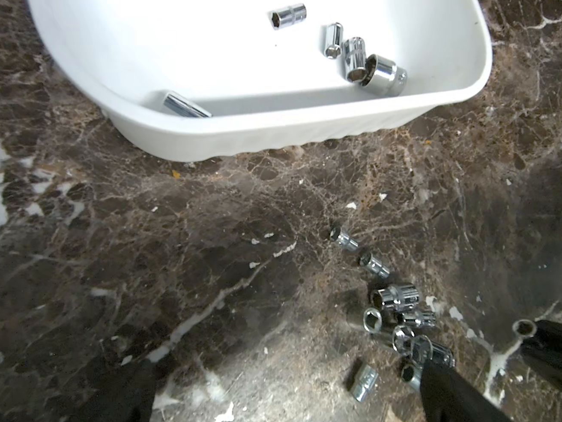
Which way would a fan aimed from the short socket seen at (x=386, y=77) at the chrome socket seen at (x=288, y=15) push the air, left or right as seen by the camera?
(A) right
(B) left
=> (B) left
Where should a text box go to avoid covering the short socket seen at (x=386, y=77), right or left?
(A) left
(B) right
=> (A) left
